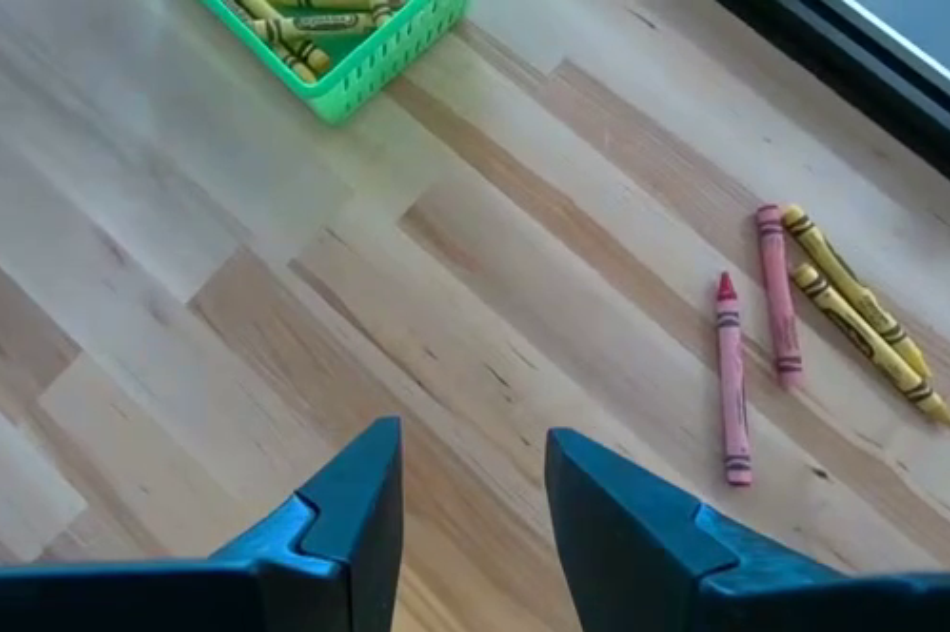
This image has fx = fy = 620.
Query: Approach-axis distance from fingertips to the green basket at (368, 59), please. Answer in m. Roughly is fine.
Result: 0.17 m
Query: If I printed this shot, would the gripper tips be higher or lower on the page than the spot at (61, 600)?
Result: Higher
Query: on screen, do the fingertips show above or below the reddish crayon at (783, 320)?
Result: Below
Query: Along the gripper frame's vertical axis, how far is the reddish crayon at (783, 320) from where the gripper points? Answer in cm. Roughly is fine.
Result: Down by 3 cm
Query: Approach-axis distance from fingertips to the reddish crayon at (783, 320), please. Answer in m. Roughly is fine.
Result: 0.16 m
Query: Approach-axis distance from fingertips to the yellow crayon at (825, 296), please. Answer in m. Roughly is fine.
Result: 0.16 m
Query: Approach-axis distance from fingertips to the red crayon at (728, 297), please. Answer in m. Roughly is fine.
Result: 0.16 m
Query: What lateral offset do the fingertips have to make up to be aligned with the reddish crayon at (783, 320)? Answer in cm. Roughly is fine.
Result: Right by 14 cm
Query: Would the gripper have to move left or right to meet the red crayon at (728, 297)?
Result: Right
